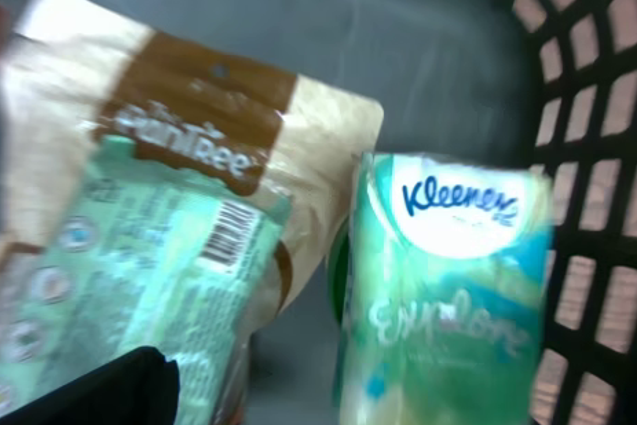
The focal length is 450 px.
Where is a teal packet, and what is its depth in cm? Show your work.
Position in the image: (143, 278)
Opposite edges: (29, 277), (230, 354)
Span in pixels = sqrt((230 - 29)**2 + (354 - 277)**2) = 215 px
True span ~ 7.4 cm
Distance from the camera = focal length * true span / span in pixels = 450 * 7.4 / 215 = 15.5 cm
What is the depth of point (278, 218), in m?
0.189
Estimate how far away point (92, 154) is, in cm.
17.5
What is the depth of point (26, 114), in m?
0.179
